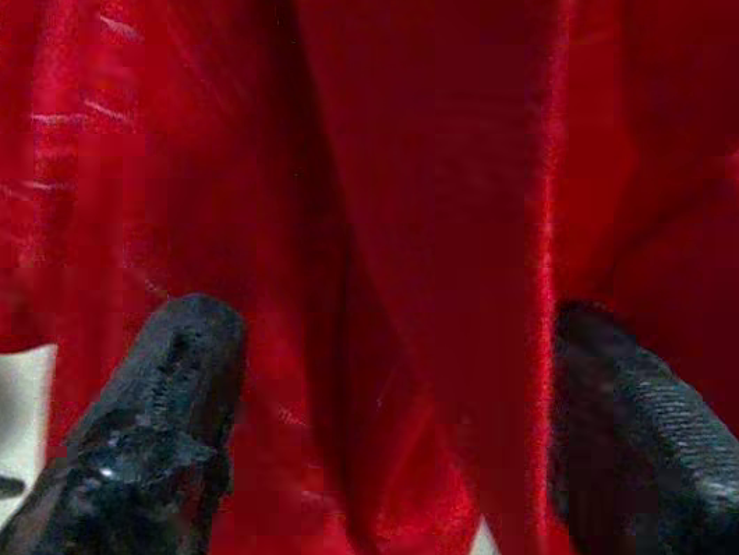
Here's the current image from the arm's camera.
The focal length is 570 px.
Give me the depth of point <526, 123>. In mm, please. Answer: I'd estimate 64 millimeters.
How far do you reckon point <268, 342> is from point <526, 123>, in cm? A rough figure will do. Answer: 8 centimeters
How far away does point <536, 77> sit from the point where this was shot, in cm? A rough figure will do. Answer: Close to 6 centimeters.
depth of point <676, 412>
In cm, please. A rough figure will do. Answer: I'd estimate 7 centimeters.
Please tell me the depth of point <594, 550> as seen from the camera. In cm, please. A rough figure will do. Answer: About 7 centimeters.
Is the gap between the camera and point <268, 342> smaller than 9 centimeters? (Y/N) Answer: N
